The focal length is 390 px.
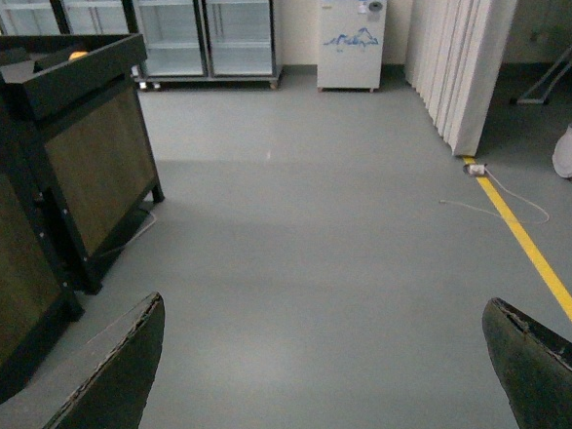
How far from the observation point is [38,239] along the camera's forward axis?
3.359 ft

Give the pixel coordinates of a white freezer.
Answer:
[350,37]

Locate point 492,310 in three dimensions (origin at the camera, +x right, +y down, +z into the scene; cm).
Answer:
(5.2, 2.4, 9.5)

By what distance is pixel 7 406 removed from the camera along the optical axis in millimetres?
63

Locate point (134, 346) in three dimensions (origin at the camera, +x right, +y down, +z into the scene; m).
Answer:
(-0.032, 0.028, 0.082)

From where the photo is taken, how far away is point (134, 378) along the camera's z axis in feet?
0.273

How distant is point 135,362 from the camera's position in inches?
3.26

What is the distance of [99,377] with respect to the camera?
0.231 ft

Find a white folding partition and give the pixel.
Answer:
(462, 57)

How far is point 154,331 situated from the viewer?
9.2cm

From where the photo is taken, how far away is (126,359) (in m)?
0.079

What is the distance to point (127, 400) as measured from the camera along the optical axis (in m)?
0.081
